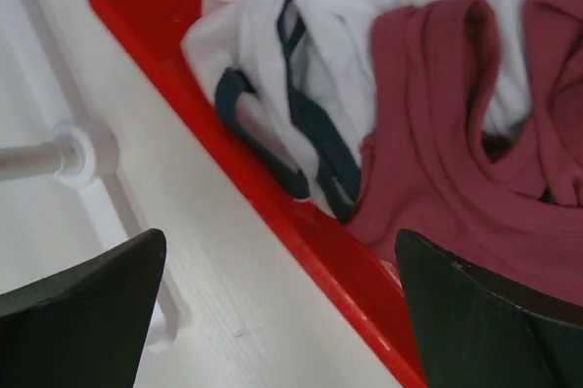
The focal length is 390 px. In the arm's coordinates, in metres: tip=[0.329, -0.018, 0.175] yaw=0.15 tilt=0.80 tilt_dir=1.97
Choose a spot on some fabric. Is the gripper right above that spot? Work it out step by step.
Fabric: pixel (432, 183)
Where the gripper would land: (325, 193)
Gap right in the image ≈ 0.068 m
Gap up in the image ≈ 0.011 m
Image right, in the arm's axes = (cos(yaw), sin(yaw)) = (cos(0.15), sin(0.15)) = (0.989, 0.149)
Image up, in the arm's axes = (-sin(yaw), cos(yaw)) = (-0.149, 0.989)
Move = gap right · image right + gap up · image up = 0.068 · (0.989, 0.149) + 0.011 · (-0.149, 0.989) = (0.066, 0.021) m
New position = tip + move = (0.329, -0.018) + (0.066, 0.021) = (0.395, 0.003) m
Length of the move = √(0.066² + 0.021²) = 0.069 m
Lined up (within 0.02 m)? 0.069 ≥ 0.02, so no
